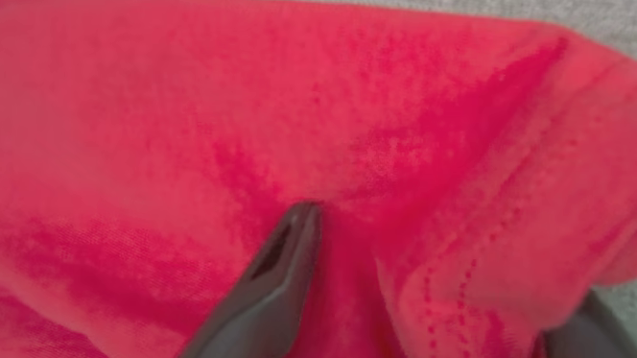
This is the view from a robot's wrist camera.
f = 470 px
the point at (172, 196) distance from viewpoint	125 millimetres.
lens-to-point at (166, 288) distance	130 millimetres.
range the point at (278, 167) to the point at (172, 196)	33 millimetres.
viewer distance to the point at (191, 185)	121 millimetres.
